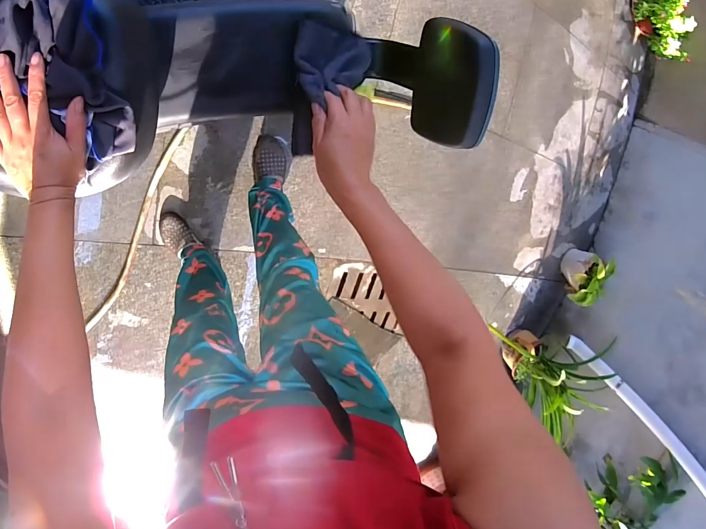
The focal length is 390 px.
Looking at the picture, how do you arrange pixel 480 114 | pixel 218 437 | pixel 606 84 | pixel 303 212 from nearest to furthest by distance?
pixel 218 437
pixel 480 114
pixel 303 212
pixel 606 84

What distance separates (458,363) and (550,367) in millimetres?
1986

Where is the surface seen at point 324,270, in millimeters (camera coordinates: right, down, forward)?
(-102, 20, 1398)

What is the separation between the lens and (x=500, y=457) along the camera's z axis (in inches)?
9.15

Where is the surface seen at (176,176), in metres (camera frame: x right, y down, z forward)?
(-0.501, -0.254, 1.014)

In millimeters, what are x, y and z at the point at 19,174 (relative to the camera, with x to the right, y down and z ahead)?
(-334, -93, 279)

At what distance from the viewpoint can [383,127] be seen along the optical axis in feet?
4.00

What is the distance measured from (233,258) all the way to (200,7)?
93.5cm

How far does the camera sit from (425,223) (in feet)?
4.94

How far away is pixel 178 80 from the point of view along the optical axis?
41.6 centimetres

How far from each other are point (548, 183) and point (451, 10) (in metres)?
0.96

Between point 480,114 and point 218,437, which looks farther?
point 480,114

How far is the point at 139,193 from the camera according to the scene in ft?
3.23

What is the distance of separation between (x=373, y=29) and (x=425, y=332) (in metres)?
1.02

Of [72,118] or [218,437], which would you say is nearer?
[72,118]

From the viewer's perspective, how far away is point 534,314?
7.101 feet

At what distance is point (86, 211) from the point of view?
3.078ft

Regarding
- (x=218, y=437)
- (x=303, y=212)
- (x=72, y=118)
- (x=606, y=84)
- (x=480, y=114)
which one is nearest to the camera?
(x=72, y=118)

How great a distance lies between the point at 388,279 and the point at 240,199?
83.6cm

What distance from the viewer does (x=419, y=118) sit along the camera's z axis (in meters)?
0.48

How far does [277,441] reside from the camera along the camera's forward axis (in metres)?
0.37

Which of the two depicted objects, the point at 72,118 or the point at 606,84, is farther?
the point at 606,84

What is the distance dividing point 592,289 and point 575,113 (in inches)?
36.46
